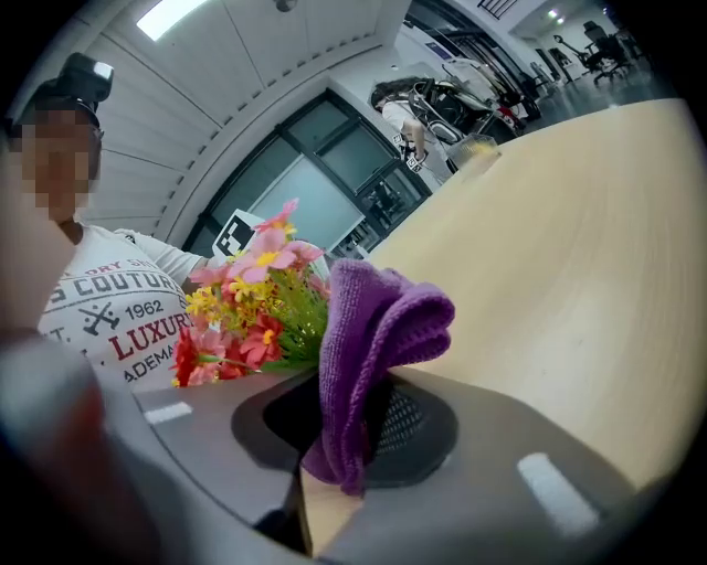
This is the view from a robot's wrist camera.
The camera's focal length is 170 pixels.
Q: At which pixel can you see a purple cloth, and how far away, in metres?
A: (x=369, y=331), 0.07m
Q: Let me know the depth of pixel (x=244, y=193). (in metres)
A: 2.21
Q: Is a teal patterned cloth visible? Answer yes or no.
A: No.
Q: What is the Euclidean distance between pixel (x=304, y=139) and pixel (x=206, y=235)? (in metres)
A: 2.21
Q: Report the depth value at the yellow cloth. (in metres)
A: Not in the image.
